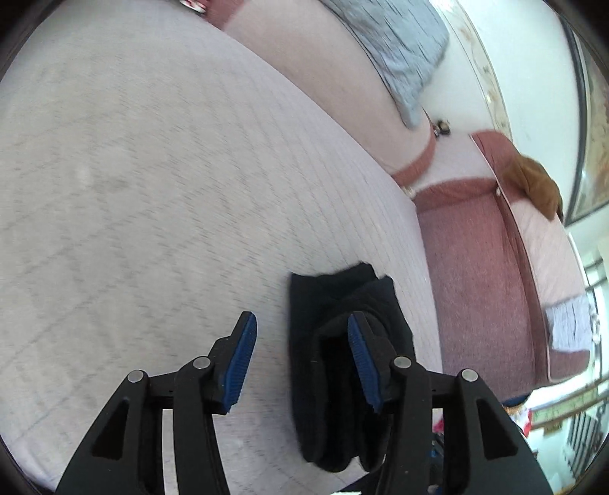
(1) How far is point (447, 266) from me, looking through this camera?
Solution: ~67.2 centimetres
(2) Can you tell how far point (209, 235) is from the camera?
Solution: ~17.5 centimetres
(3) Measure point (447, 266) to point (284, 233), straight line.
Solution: ~66.4 centimetres
